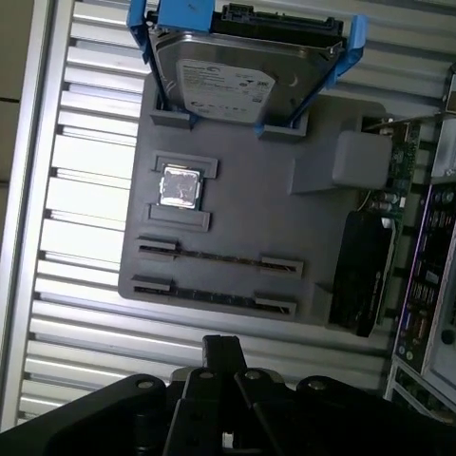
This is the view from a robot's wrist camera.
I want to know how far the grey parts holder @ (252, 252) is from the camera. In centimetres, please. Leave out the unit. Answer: 34.0
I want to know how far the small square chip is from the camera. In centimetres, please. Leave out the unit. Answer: 32.5
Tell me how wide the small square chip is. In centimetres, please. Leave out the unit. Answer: 3.5
